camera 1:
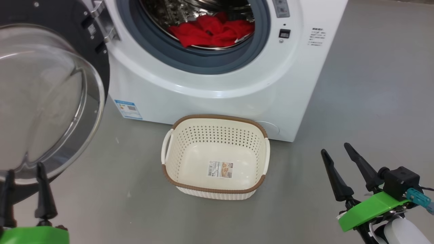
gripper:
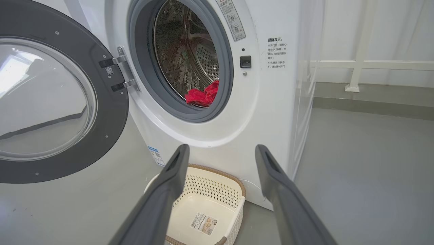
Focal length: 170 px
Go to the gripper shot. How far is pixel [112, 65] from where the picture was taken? 49.3 cm
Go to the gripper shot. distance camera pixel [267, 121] 34.8 cm
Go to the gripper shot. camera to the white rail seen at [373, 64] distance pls 89.8 cm
